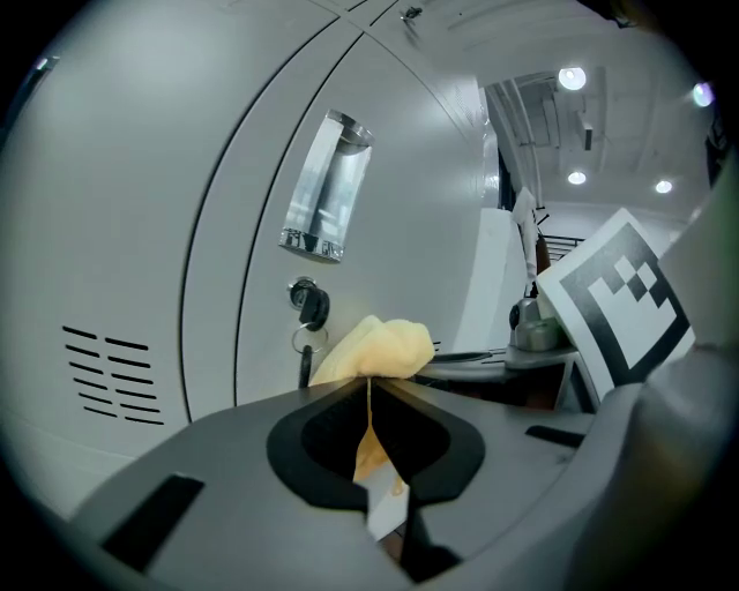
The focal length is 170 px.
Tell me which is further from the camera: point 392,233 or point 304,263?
point 392,233

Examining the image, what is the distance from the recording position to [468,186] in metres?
0.217

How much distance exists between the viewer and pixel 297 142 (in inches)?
3.21

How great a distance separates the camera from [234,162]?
0.065 metres

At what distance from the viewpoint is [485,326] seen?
0.241 metres

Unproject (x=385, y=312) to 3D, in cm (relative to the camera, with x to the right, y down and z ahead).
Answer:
(1.5, 1.8, 15.4)

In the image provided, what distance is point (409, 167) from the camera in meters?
0.139

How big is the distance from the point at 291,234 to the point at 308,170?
42mm

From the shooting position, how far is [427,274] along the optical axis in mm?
184

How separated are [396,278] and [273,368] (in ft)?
0.397

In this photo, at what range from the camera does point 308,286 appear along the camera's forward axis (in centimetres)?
10.6

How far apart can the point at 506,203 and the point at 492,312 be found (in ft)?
14.906

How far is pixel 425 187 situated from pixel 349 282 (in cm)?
12.7

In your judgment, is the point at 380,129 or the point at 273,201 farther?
the point at 380,129

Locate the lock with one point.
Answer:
[308, 304]

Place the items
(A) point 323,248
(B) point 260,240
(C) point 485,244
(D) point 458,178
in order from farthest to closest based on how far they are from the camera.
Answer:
(C) point 485,244, (D) point 458,178, (A) point 323,248, (B) point 260,240

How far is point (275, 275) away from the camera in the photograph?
9.3 centimetres

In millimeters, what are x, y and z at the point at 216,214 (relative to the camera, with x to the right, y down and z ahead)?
(-77, -40, 67)
